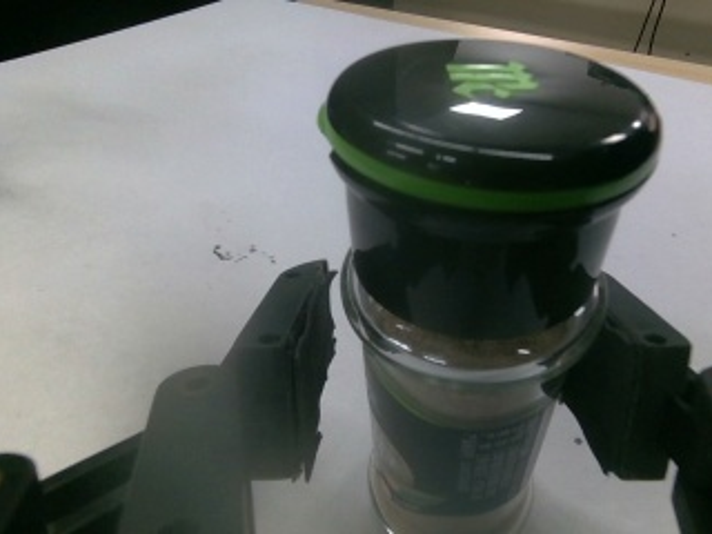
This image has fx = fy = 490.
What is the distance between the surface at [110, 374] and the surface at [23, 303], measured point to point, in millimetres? 60 millimetres
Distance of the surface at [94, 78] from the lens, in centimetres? 38.6 centimetres
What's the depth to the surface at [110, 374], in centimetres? 16.8 centimetres
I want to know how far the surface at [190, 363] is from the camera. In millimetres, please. 168 millimetres
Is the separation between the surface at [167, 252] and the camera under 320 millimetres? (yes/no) yes
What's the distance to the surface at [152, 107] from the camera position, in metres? 0.336 metres
